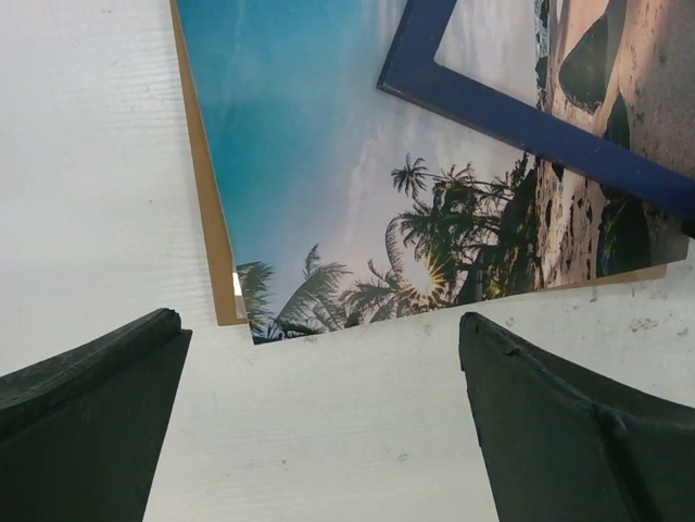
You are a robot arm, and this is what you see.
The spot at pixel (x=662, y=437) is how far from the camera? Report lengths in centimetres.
5.6
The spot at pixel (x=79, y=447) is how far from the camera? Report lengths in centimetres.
8.8
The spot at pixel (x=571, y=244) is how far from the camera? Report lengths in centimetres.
30.7
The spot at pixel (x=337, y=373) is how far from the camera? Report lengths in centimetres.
31.5
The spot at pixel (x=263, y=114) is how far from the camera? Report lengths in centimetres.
25.8
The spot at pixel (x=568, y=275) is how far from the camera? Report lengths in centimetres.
31.4
